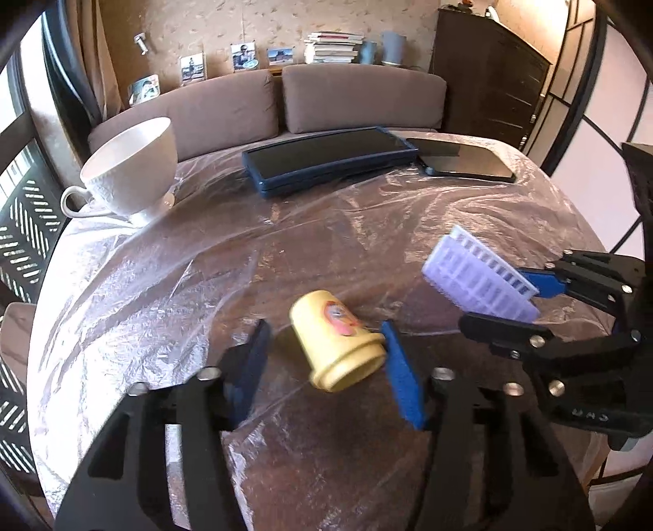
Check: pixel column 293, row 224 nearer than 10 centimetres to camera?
No

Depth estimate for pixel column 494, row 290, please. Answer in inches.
4.4 inches

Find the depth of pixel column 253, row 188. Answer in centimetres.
19.2 centimetres

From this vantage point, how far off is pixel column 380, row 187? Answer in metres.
0.196 metres

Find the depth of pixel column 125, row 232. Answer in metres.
0.166 metres

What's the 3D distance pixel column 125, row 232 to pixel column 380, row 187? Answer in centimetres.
22.3 centimetres

